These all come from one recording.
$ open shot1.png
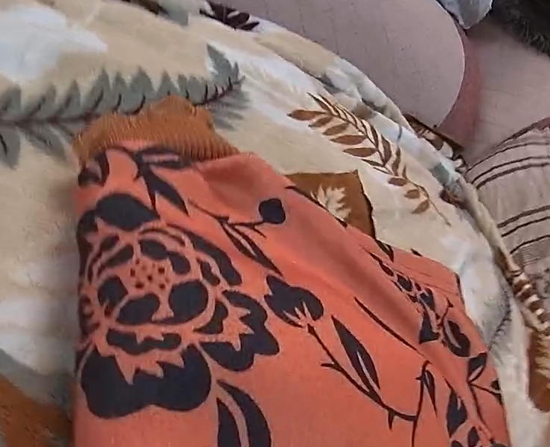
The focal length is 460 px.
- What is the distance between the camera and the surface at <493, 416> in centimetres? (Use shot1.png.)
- 22.3 cm
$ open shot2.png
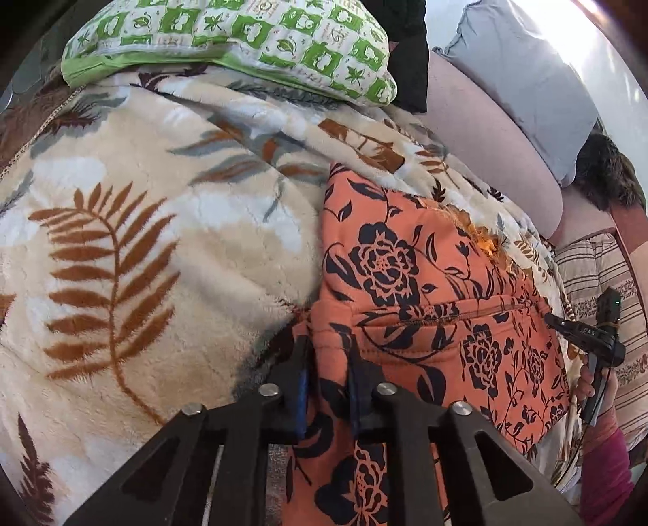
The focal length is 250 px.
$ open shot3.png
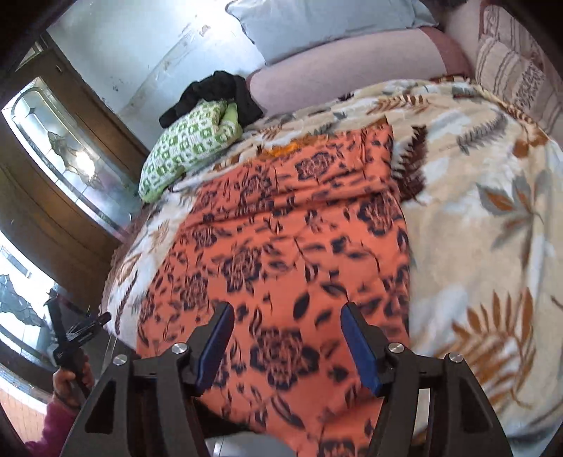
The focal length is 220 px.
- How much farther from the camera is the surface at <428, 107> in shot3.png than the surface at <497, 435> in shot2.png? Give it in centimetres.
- 26.8 cm
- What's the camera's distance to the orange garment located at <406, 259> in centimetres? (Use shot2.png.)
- 20.2 cm
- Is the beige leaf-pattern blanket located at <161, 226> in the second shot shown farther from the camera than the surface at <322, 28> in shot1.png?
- No
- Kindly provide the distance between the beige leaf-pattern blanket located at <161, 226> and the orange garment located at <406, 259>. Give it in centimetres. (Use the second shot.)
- 18.9 cm
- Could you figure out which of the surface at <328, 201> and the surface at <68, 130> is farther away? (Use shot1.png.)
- The surface at <328, 201>
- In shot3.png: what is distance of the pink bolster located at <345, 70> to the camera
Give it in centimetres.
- 44.6 cm
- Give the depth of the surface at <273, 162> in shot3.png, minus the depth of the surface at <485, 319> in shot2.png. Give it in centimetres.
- 22.4 cm
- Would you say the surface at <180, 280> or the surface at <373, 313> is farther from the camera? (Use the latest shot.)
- The surface at <180, 280>
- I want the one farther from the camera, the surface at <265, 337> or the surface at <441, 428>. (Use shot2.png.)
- The surface at <265, 337>
